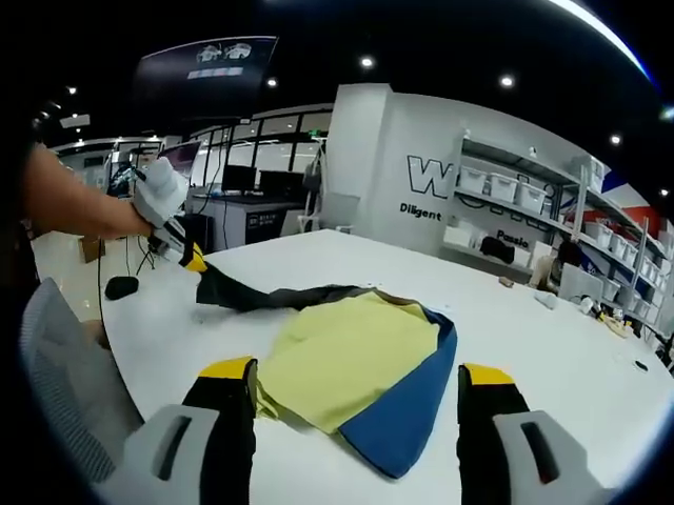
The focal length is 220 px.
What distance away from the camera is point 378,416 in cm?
20.4

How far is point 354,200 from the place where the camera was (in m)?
2.385

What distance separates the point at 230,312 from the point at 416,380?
0.339 m

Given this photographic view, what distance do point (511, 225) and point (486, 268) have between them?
69.0 centimetres

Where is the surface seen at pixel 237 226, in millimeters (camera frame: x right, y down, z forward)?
(-1160, -386, 2066)

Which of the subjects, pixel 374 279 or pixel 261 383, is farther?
pixel 374 279

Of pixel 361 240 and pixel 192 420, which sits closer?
pixel 192 420

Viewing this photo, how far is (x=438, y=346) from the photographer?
35.3 centimetres

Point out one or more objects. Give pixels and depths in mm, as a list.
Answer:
- garment (347, 354): 313 mm

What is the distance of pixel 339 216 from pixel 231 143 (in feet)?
12.086

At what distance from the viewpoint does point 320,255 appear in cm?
80.2

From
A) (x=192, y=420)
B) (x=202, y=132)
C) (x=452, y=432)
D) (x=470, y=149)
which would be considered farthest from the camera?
(x=202, y=132)

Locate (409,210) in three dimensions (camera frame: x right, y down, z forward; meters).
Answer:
(0.729, -0.657, 2.632)

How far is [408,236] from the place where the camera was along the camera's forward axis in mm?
2703

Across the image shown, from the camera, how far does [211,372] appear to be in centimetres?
7.9

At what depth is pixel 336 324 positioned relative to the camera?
0.394 meters

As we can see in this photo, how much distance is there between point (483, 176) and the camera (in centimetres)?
174.8

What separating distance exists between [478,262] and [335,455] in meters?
2.488
